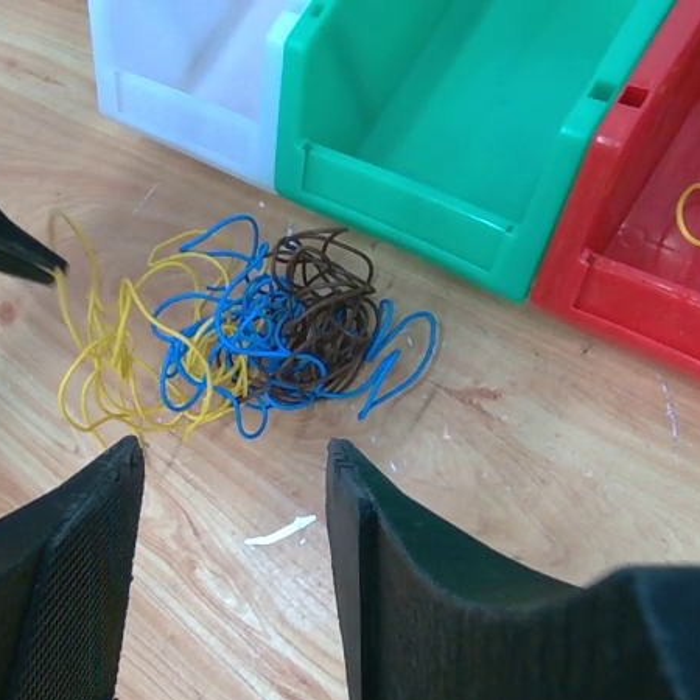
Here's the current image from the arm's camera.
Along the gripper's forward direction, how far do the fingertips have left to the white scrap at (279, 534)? Approx. 5.2 cm
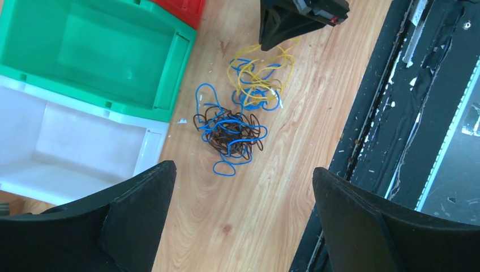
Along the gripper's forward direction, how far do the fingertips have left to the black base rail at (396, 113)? Approx. 18.5 cm
